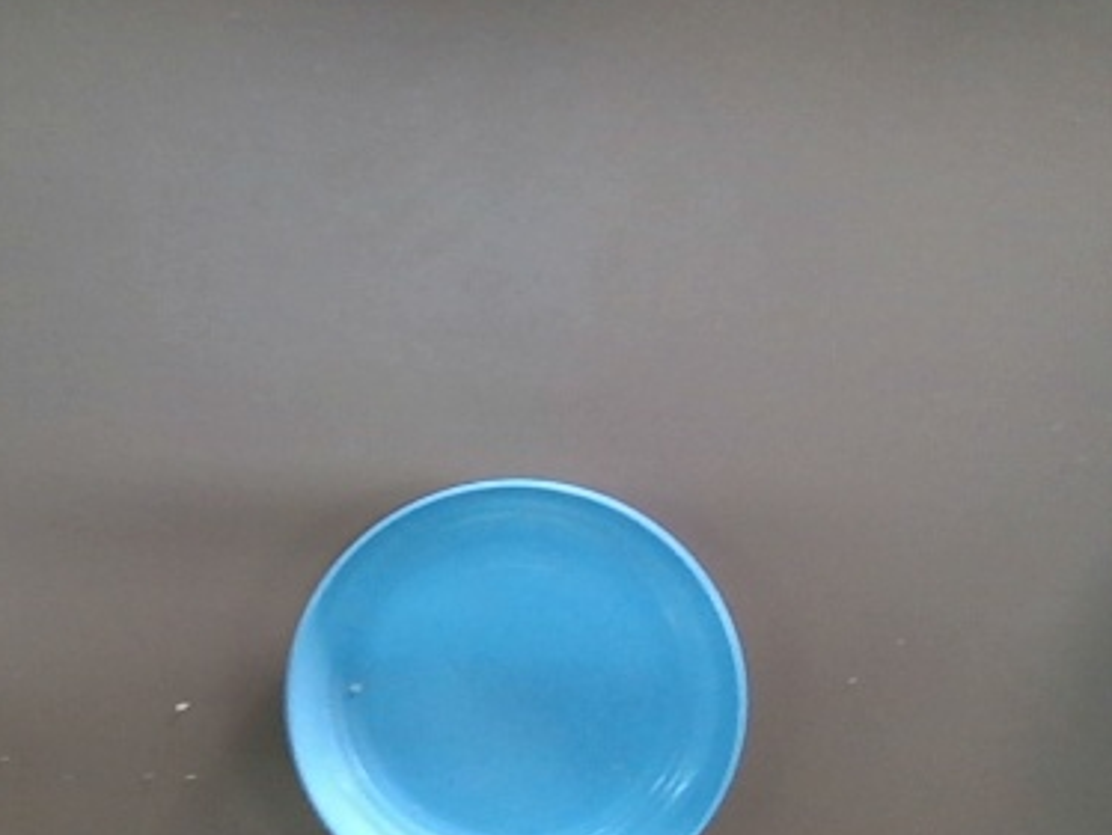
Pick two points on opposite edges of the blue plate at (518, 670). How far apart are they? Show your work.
Physical size ≈ 19.8 cm
Edge pixels: (286, 701), (744, 701)
Apparent size = 744 - 286 = 458 px
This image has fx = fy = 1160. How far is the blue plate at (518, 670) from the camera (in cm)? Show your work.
Distance from the camera = focal length · physical size / apparent size = 1160 · 19.8 / 458 = 50.1 cm
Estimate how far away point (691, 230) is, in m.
0.497
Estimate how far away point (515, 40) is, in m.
0.489
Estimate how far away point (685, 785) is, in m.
0.506
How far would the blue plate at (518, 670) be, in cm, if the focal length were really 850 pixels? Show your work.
Distance from the camera = focal length · physical size / apparent size = 850 · 19.8 / 458 = 36.7 cm
